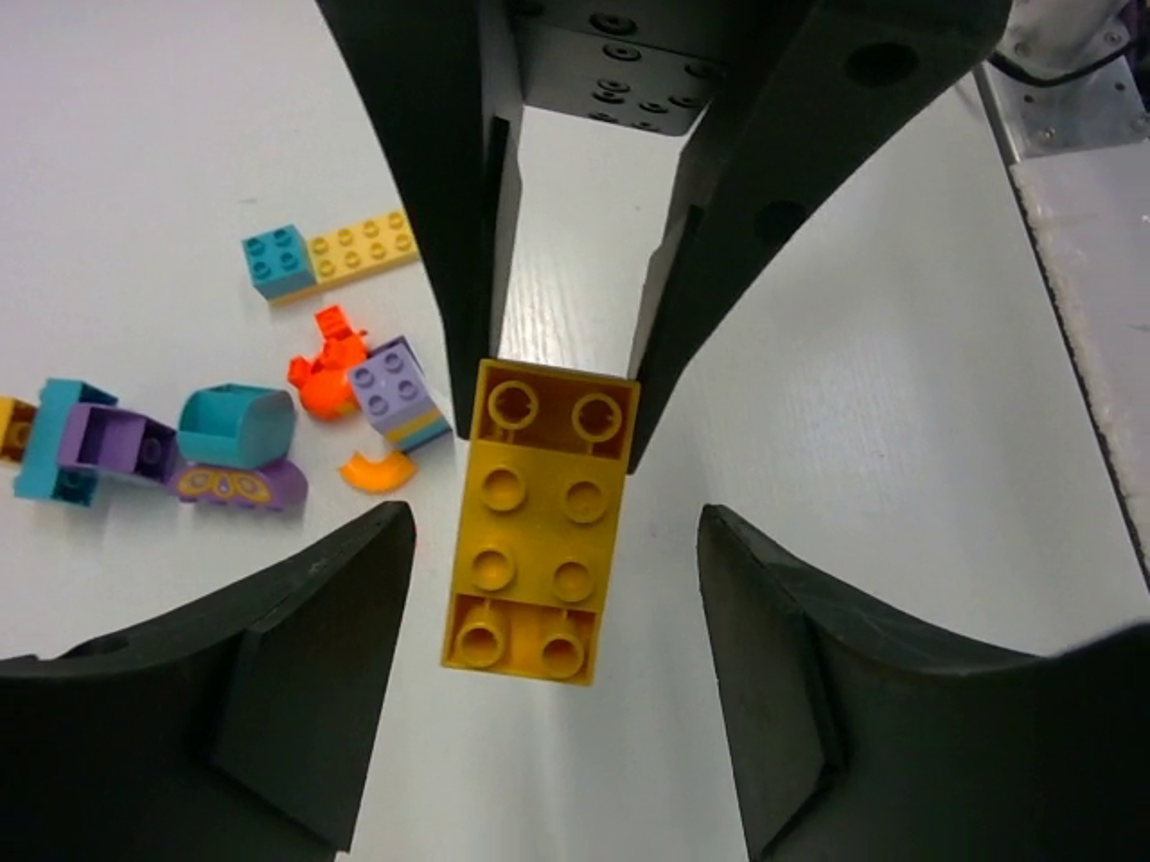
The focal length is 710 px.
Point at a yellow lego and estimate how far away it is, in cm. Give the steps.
Position in the image: (539, 539)
Edge pixels: (518, 675), (561, 369)
Apparent size = √((561 − 518)² + (675 − 369)²) = 309 px
Physical size ≈ 6.3 cm
Depth = focal length × physical size ÷ apparent size = 710 × 6.3 ÷ 309 = 14.5 cm
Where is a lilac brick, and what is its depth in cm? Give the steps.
Position in the image: (399, 394)
Edge pixels: (375, 353), (405, 423)
Apparent size = √((405 − 375)² + (423 − 353)²) = 76 px
Physical size ≈ 3.7 cm
Depth = focal length × physical size ÷ apparent size = 710 × 3.7 ÷ 76 = 34.6 cm
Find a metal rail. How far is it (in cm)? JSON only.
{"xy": [1075, 119], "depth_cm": 44.7}
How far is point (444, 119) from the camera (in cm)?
10.0
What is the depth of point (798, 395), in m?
0.41
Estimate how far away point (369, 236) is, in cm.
42.4
